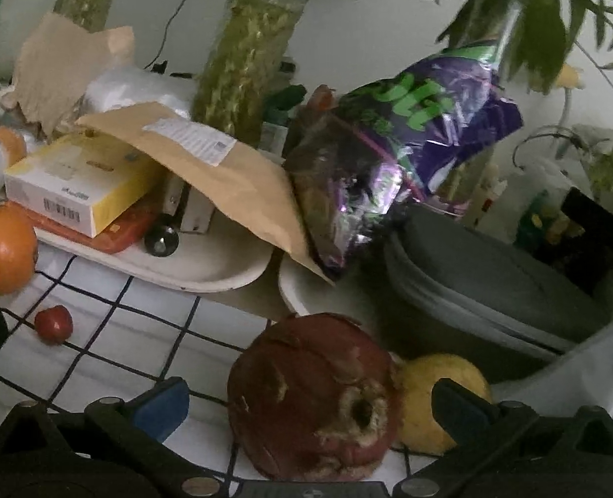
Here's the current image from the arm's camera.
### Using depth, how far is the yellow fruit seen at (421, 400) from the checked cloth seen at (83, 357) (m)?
0.177 meters

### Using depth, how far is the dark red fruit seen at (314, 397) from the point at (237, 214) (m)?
0.132 meters

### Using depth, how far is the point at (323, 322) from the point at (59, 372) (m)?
0.137 meters

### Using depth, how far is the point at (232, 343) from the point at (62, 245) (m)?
0.130 meters

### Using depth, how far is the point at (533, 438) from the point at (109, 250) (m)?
0.255 meters

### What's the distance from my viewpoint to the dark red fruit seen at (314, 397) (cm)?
12.0 centimeters

